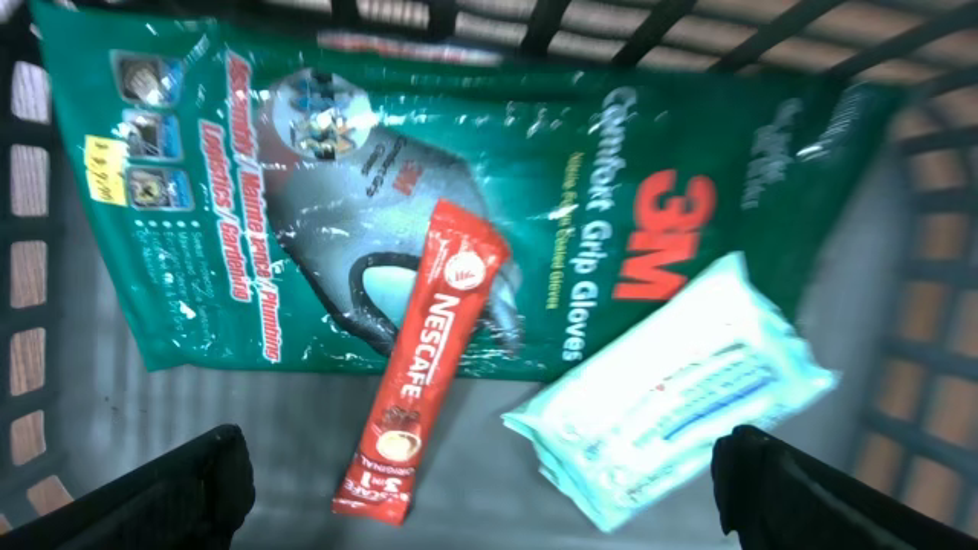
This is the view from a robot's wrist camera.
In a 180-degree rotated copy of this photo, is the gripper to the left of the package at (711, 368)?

no

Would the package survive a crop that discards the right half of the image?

no

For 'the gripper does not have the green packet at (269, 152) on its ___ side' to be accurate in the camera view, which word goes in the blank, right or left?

right

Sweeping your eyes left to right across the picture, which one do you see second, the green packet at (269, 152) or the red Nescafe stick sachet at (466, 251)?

the red Nescafe stick sachet

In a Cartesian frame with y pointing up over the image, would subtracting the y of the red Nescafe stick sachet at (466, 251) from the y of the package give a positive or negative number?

negative

